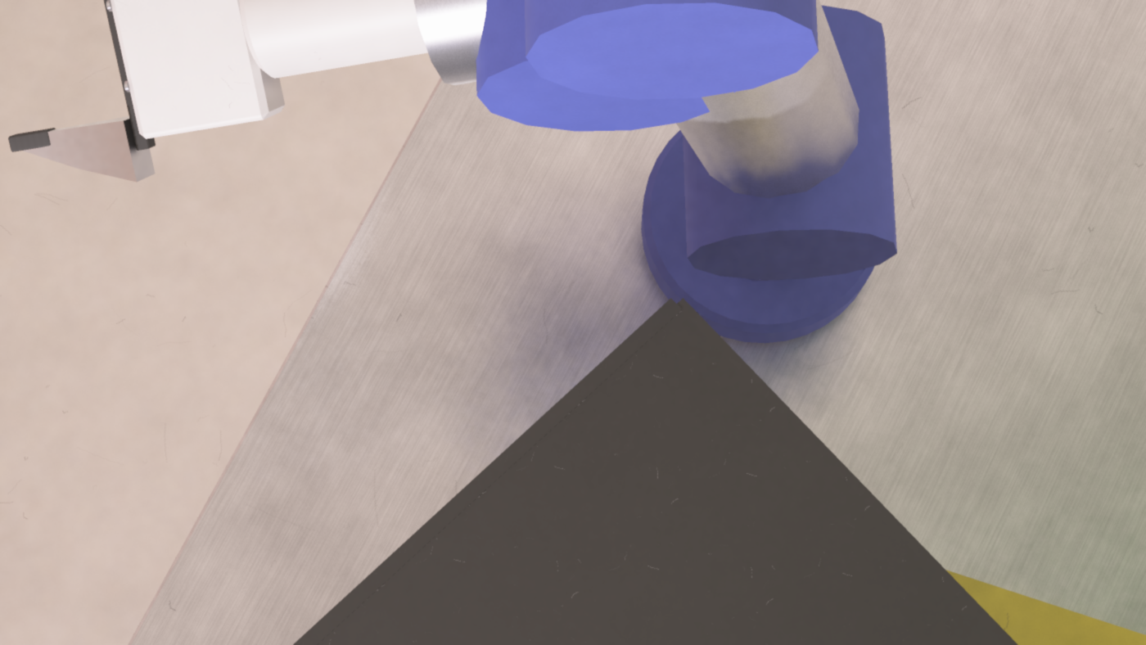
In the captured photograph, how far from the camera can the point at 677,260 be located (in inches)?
46.26

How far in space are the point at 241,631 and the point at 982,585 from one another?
405 millimetres

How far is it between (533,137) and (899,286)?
22.5cm

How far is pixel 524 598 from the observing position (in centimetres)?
80.8

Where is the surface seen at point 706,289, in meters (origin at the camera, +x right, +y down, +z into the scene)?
(0.073, -0.018, 1.172)

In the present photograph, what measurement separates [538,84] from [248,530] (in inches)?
17.07

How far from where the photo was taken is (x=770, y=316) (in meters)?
1.169

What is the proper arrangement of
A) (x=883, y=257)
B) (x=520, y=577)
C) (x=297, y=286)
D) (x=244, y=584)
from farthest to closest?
(x=297, y=286), (x=244, y=584), (x=883, y=257), (x=520, y=577)

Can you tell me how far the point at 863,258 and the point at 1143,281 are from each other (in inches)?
9.27

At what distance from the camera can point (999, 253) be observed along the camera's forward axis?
3.977 feet

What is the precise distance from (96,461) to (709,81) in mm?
1134

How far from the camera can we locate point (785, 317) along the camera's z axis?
46.00 inches

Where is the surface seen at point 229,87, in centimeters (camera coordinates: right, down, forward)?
(-14.2, -9.7, 88.4)

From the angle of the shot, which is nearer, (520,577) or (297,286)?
(520,577)

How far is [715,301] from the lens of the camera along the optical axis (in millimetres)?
1170

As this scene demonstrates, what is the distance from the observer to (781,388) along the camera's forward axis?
3.923 ft

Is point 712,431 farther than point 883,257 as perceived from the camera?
No

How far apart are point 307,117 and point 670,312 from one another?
108.4 centimetres

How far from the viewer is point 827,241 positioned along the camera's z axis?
1.020m

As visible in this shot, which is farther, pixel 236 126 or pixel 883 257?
pixel 236 126

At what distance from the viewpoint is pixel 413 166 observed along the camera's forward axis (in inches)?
48.13

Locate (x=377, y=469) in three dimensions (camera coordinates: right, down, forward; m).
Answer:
(-0.108, 0.081, 1.186)

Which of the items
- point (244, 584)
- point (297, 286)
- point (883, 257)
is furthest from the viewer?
point (297, 286)
